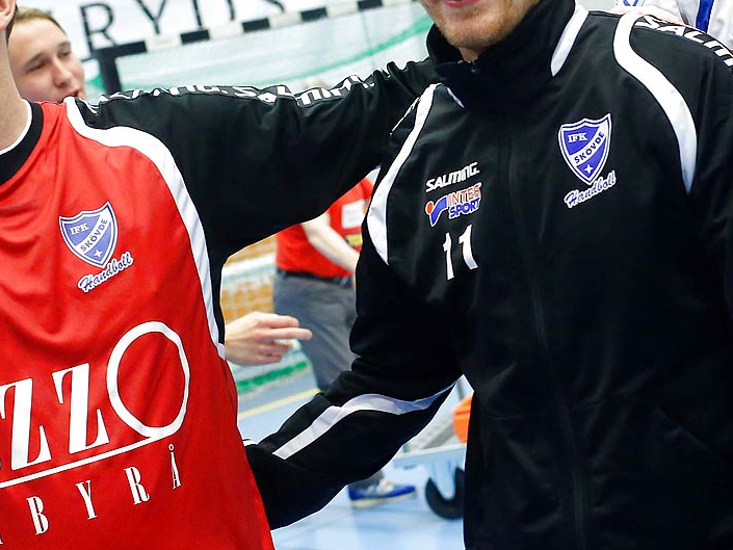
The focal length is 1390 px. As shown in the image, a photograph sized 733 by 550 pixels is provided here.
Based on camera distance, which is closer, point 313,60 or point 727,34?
point 727,34

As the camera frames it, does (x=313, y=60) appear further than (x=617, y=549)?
Yes

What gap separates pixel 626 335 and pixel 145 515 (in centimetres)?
74

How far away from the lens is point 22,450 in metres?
2.06

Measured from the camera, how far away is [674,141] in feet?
6.28

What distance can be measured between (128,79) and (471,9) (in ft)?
22.4

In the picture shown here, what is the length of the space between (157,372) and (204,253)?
222 mm

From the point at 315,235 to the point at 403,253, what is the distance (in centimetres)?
373

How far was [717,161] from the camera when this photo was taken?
1.88m

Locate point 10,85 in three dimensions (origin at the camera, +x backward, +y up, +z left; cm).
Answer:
(-228, 31, 57)

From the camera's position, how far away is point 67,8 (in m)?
8.43

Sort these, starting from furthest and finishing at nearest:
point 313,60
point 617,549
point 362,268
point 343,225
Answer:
point 313,60 → point 343,225 → point 362,268 → point 617,549

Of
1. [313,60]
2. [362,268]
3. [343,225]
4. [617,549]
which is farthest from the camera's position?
[313,60]

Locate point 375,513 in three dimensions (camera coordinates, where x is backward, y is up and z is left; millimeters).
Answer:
(-6324, -1067, -48)

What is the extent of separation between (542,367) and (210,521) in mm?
555

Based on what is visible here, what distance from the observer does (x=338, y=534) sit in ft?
20.2

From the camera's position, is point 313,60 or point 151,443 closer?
point 151,443

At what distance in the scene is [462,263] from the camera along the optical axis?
205cm

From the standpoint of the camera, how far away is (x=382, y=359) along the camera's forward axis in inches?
89.1

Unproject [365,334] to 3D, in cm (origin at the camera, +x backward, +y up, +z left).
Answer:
(-227, -10, 0)

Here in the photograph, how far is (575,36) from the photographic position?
6.75ft

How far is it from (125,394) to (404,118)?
625 mm

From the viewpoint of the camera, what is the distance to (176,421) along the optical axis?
6.90 feet
